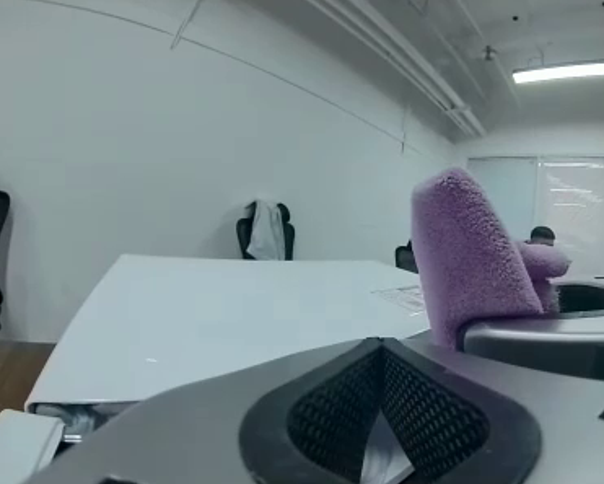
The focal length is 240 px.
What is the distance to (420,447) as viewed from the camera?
0.071 meters

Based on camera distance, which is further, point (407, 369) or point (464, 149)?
point (464, 149)

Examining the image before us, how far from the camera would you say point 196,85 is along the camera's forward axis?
1542mm

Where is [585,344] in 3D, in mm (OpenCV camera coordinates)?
(102, 44, 51)

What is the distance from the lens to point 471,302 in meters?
0.096

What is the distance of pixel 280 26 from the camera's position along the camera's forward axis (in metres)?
1.703

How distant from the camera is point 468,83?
2541 millimetres

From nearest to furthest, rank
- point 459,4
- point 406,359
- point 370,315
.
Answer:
1. point 406,359
2. point 370,315
3. point 459,4

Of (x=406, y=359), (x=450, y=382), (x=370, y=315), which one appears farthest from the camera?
(x=370, y=315)

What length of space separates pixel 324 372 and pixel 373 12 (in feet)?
7.639

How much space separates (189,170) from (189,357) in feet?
5.727

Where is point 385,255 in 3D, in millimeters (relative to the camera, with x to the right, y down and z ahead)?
(928, 160, 2686)

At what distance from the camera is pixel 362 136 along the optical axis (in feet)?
7.563

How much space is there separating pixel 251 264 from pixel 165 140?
1.573 metres

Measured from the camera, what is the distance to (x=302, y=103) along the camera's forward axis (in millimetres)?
1940

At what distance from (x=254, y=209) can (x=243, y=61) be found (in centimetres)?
113.4

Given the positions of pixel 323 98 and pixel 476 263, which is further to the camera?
pixel 323 98

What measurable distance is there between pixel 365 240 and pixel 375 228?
18.5 centimetres

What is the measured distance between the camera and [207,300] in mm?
220

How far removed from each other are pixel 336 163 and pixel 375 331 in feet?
7.168

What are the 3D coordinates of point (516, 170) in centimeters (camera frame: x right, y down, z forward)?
(289.5, -97.6, 243.7)

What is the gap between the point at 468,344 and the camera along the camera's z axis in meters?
0.094

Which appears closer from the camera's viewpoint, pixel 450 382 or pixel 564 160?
pixel 450 382
